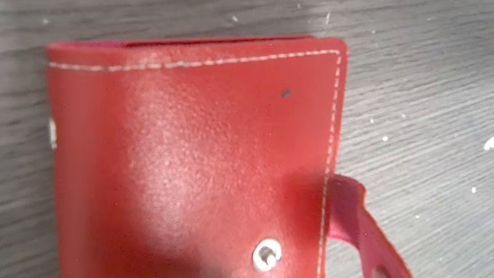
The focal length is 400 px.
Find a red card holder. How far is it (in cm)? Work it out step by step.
Location: (198, 129)
Opposite edges: (60, 263), (383, 235)
Span in pixels = sqrt((383 - 60)^2 + (263 - 235)^2) = 324 px
Actual span: about 7.6 cm
Distance from the camera = focal length * actual span / span in pixels = 400 * 7.6 / 324 = 9.4 cm
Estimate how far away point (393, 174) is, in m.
0.15
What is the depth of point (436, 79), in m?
0.15
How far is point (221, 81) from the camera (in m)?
0.09
